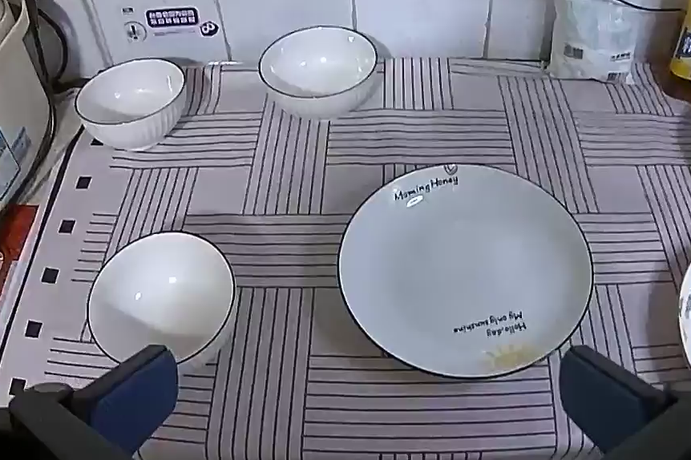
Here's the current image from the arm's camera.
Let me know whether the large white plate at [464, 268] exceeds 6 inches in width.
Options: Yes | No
Yes
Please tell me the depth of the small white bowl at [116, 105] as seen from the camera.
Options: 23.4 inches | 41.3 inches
23.4 inches
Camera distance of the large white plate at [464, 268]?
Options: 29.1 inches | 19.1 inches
19.1 inches
